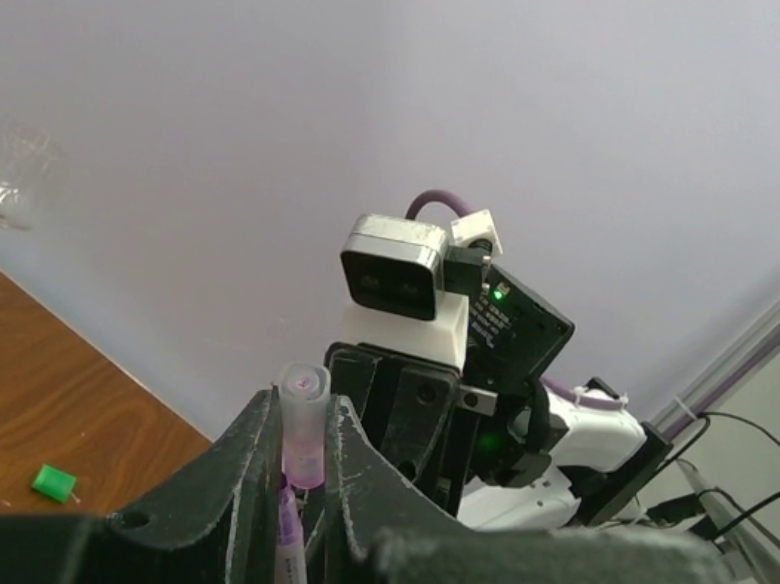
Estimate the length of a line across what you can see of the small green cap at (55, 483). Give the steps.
True span ≈ 3.1 cm
Edges: (37, 476), (71, 490)
Span in pixels = √((71 − 37)² + (490 − 476)²) = 37 px
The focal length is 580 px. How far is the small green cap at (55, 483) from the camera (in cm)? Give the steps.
Depth = focal length × true span ÷ span in pixels = 580 × 3.1 ÷ 37 = 48.6 cm
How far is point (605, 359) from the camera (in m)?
0.721
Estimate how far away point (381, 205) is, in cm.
71.5
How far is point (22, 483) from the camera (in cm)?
49.3
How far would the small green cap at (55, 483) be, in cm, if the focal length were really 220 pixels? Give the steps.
Depth = focal length × true span ÷ span in pixels = 220 × 3.1 ÷ 37 = 18.4 cm
